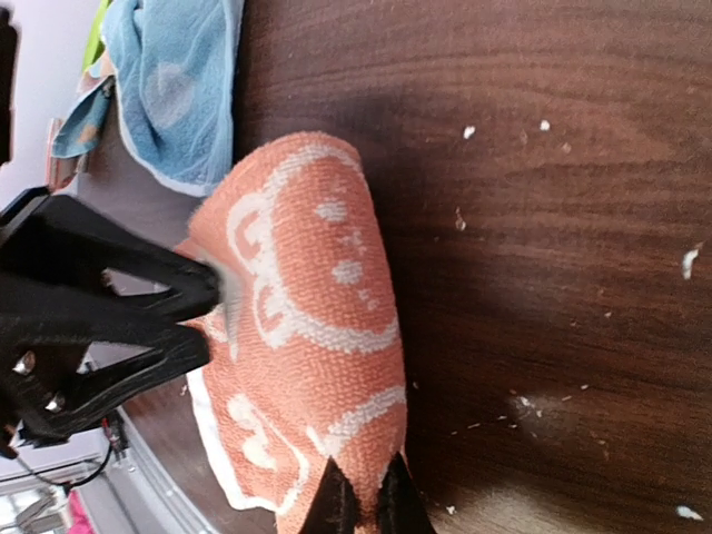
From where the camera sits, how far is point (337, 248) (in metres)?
0.08

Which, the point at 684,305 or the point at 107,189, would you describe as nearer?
the point at 684,305

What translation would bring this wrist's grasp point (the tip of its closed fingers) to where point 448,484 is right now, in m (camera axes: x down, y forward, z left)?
(0.017, 0.015, -0.027)

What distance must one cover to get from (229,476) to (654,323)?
176 millimetres

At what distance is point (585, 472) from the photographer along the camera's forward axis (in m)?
0.08

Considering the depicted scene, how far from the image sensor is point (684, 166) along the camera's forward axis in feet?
0.20

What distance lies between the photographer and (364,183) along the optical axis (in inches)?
3.64

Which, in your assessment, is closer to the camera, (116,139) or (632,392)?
(632,392)

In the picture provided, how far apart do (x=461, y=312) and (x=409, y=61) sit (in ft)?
0.26

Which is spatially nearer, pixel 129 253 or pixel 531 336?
pixel 531 336

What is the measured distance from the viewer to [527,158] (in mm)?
88

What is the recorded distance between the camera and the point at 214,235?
109mm

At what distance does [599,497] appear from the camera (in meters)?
0.08

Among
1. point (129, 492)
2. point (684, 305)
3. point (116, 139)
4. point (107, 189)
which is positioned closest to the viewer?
point (684, 305)

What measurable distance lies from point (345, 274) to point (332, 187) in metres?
0.02

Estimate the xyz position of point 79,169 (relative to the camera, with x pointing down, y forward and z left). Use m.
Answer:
(-0.136, 0.423, 0.402)

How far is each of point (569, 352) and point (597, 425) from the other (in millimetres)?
22

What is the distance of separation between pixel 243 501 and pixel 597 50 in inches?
8.51

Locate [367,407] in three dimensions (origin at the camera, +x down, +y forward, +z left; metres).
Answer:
(0.030, 0.075, -0.001)

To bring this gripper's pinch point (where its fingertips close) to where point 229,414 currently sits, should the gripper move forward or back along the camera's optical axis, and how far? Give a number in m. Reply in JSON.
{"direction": "forward", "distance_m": 0.052}

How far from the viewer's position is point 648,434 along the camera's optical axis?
69 mm

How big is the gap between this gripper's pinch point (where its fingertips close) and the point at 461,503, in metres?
0.04

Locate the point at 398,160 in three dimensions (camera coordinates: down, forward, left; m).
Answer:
(-0.032, 0.112, -0.011)

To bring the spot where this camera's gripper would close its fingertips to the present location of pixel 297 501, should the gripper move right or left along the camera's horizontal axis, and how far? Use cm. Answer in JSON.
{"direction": "left", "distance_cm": 2.2}

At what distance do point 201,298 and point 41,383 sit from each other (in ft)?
0.23

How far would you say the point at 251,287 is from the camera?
0.321 feet

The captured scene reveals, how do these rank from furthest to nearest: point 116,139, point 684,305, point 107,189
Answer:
point 107,189 → point 116,139 → point 684,305
